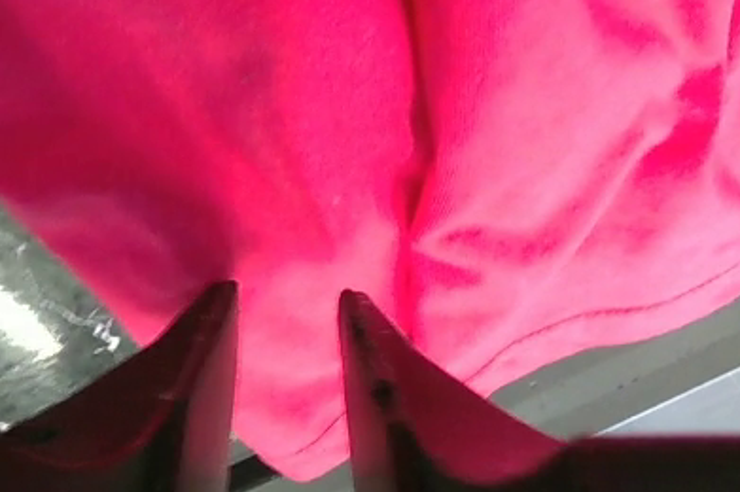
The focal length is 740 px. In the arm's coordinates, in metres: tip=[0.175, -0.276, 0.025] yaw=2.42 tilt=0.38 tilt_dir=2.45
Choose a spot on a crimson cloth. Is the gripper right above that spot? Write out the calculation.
Crimson cloth: pixel (460, 35)
Where the gripper would land: (267, 260)
Error right in the picture: about 0.032 m
Error up in the picture: about 0.055 m
Picture right, in the arm's axes = (cos(yaw), sin(yaw)) = (cos(2.42), sin(2.42)) = (-0.751, 0.661)
Picture up, in the arm's axes = (-sin(yaw), cos(yaw)) = (-0.661, -0.751)
Move = error right * picture right + error up * picture up = 0.032 * (-0.751, 0.661) + 0.055 * (-0.661, -0.751) = (-0.060, -0.020) m
New position = tip + move = (0.175, -0.276) + (-0.060, -0.020) = (0.115, -0.296) m
Length of the move = sqrt((-0.060)^2 + (-0.020)^2) = 0.063 m
Lined up (within 0.02 m)? 0.063 >= 0.02, so no
